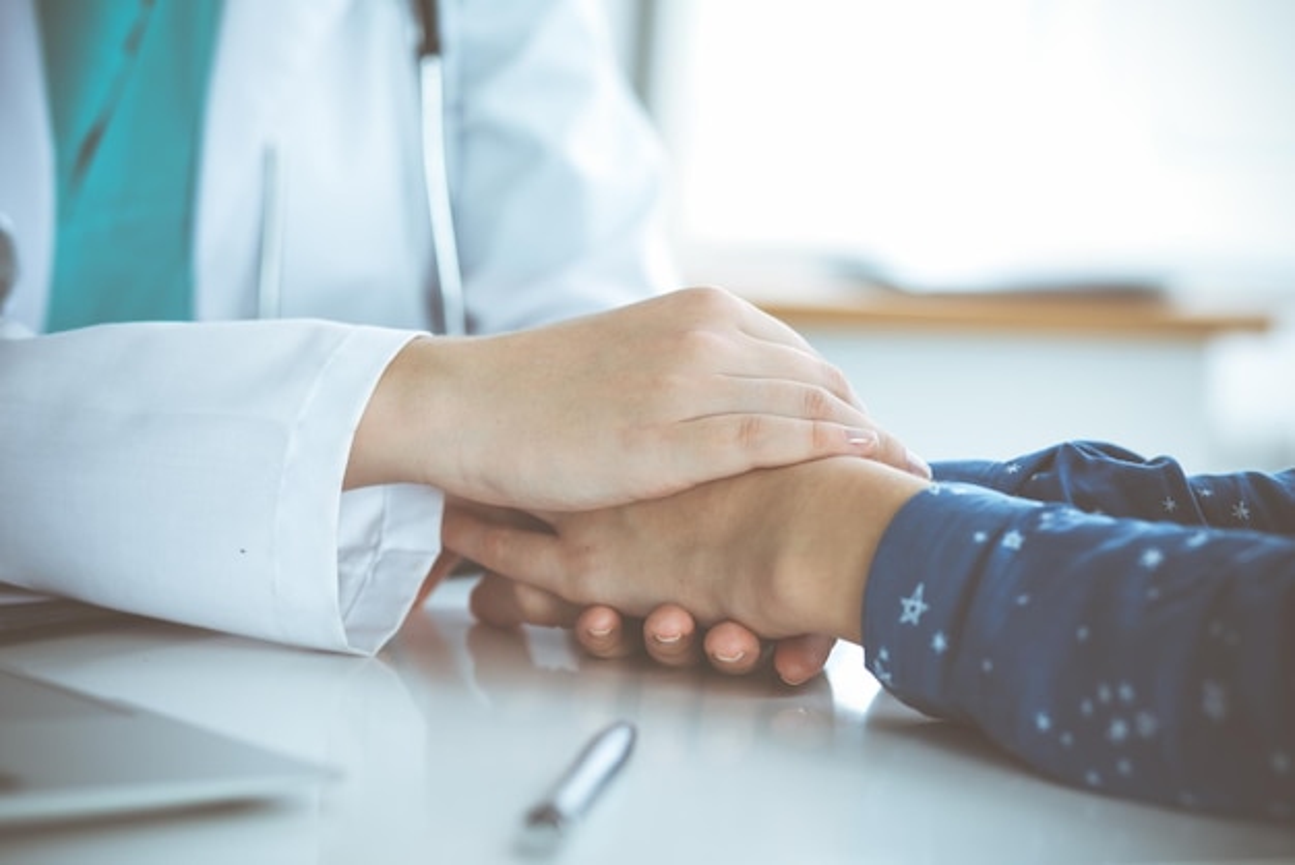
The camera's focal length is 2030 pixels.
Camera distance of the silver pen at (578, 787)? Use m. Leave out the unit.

0.685

